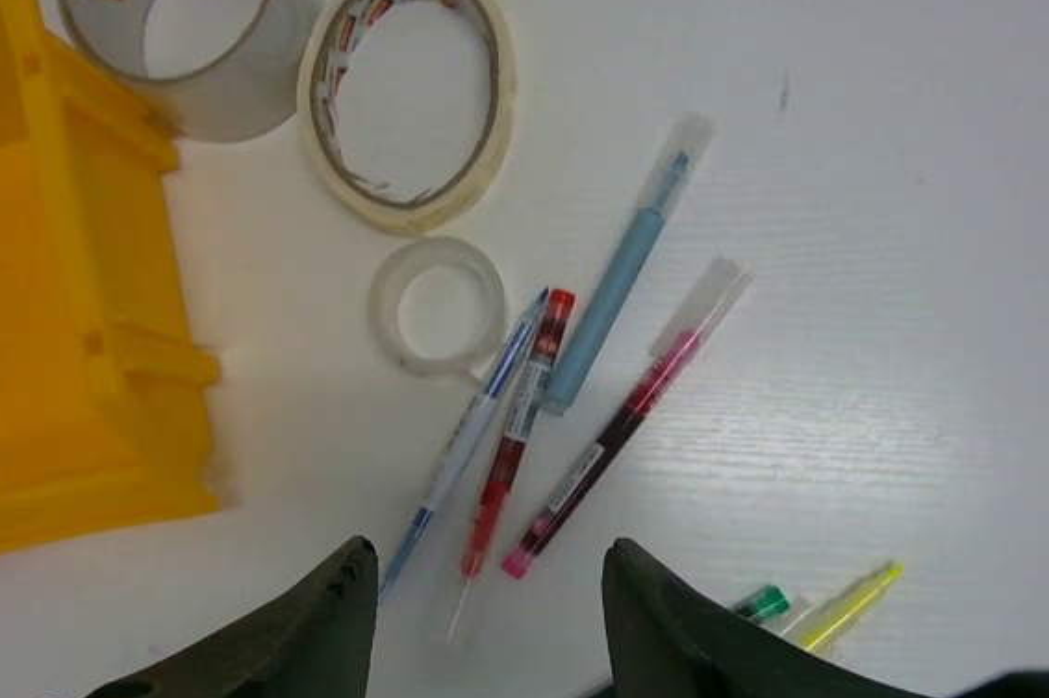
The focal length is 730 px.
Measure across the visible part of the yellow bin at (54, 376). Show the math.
Actual size ≈ 16.4 cm
Edge pixels: (57, 39), (57, 537)
Size in pixels = 537 − 39 = 498 px
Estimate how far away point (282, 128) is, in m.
0.286
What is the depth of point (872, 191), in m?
0.258
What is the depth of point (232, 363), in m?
0.289
